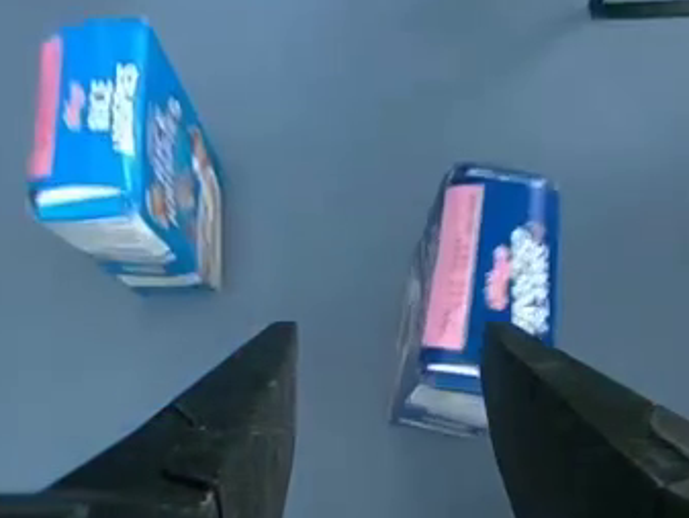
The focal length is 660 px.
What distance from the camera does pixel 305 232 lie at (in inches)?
13.64

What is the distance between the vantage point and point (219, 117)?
0.369m

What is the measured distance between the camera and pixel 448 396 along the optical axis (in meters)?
0.205

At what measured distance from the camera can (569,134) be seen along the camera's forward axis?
365 mm

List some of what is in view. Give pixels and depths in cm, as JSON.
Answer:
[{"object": "light blue box", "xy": [127, 146], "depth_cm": 22.3}, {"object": "dark blue box", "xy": [479, 289], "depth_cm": 20.0}]

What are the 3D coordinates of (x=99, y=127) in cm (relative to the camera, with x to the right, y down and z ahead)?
(-8.2, -4.4, 22.2)

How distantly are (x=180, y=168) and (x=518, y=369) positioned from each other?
0.702ft

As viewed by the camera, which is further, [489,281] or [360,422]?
[360,422]

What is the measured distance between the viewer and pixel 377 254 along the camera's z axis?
0.342 meters

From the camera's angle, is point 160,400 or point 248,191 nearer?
point 160,400

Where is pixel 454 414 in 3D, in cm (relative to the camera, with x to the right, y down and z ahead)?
(3.9, 5.5, 24.0)

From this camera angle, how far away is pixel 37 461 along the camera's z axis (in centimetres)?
31.0

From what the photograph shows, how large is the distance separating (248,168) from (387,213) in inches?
3.07

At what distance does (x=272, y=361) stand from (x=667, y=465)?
0.049 meters

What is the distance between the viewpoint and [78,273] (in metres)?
0.339

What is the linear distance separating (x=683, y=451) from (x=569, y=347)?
275 mm

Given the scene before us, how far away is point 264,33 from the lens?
387 millimetres

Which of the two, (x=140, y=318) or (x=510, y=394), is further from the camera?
(x=140, y=318)
